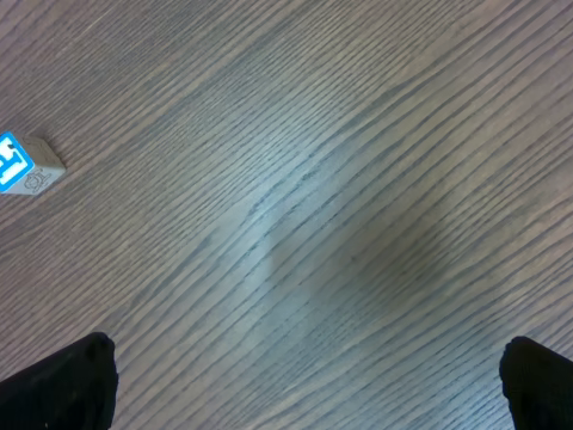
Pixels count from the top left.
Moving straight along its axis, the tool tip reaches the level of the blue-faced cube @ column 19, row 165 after 16.6 centimetres.
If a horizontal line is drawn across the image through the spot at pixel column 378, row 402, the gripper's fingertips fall above it.
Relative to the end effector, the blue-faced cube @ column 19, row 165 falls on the left.
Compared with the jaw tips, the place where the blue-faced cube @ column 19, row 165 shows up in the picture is higher.
